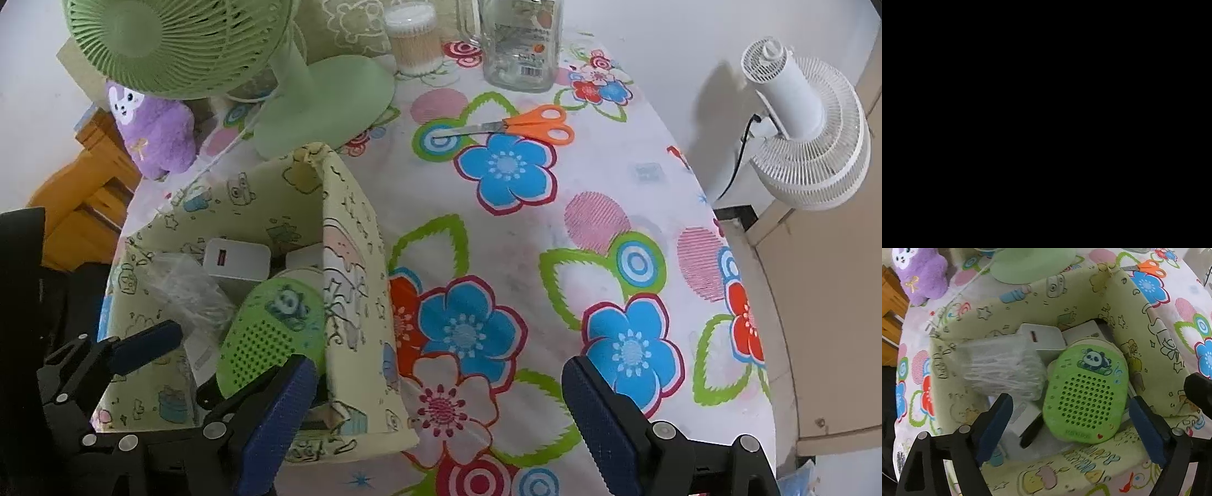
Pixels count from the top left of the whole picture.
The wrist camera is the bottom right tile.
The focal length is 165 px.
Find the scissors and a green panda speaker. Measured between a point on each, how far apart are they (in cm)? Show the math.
Scissors: pixel (1151, 268), depth: about 27.3 cm
Green panda speaker: pixel (1086, 394), depth: about 14.2 cm
Offset in the image plane: about 25.5 cm
Depth offset = 27.3 - 14.2 = 13.1 cm
Distance = sqrt(offset in the image plane^2 + depth offset^2) = sqrt(25.5^2 + 13.1^2) = 28.7 cm
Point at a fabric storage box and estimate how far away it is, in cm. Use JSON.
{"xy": [1135, 314], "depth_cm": 13.4}
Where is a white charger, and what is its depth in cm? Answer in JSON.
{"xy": [1041, 338], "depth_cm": 14.9}
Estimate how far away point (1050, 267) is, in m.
0.258
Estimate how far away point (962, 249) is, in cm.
27.3
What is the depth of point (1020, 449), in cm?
15.8
